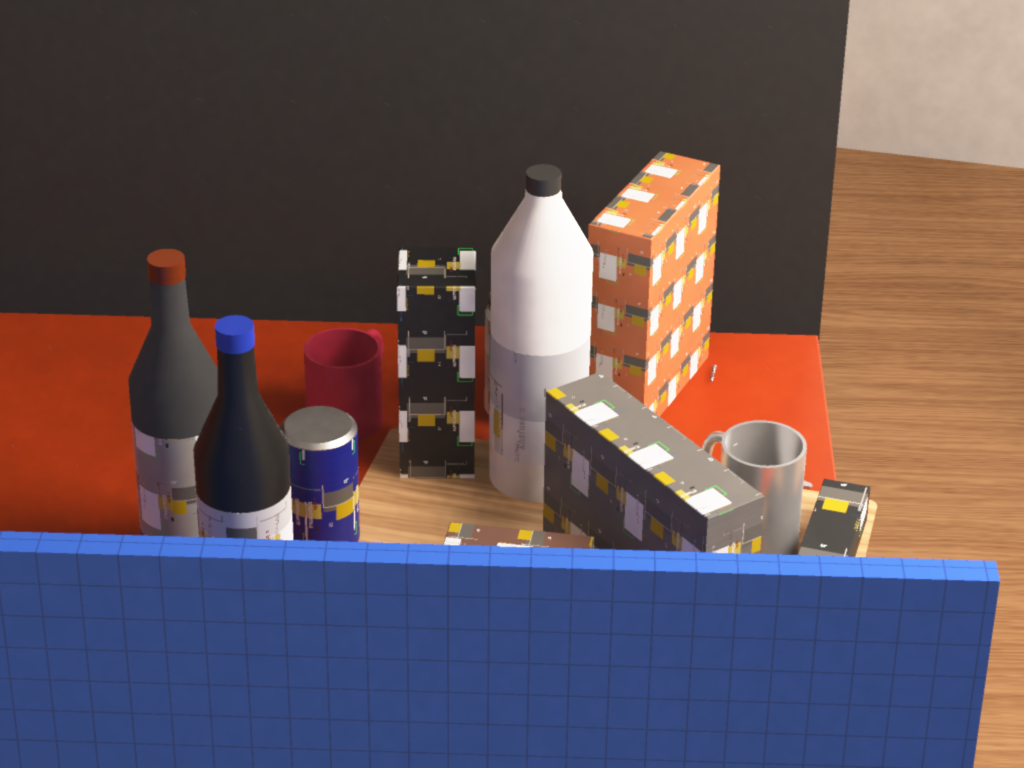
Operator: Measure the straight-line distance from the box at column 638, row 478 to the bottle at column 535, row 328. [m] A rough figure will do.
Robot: 0.2 metres
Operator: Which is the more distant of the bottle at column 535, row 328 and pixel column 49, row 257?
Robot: pixel column 49, row 257
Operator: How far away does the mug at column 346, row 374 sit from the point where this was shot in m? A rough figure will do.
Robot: 2.3 metres
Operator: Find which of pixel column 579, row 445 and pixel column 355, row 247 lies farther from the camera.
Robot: pixel column 355, row 247
